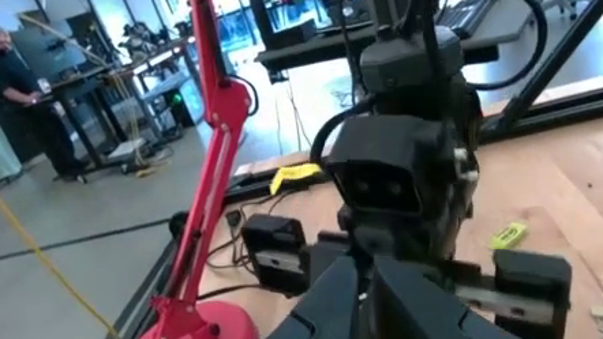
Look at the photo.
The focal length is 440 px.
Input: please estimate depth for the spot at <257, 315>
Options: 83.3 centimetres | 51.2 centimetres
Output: 51.2 centimetres
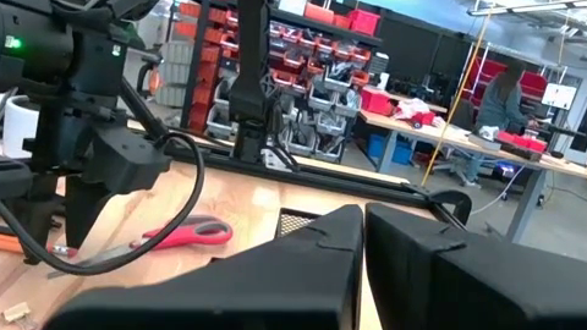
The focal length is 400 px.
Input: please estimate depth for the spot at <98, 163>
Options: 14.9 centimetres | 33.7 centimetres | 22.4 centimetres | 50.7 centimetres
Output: 33.7 centimetres
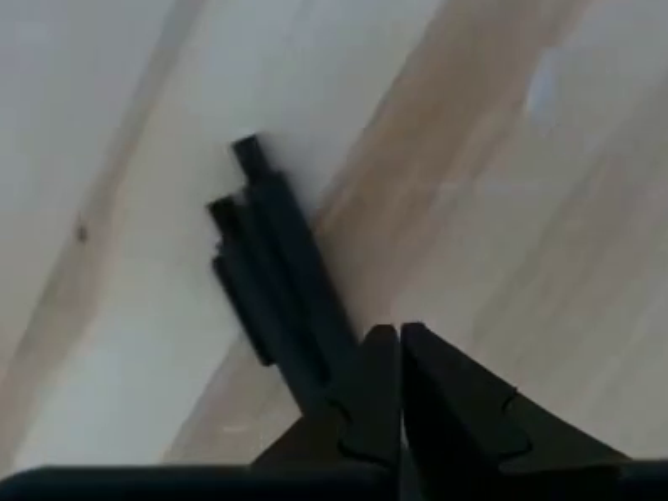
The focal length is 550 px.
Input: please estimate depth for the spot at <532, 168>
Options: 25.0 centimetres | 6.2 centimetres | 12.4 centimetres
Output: 12.4 centimetres
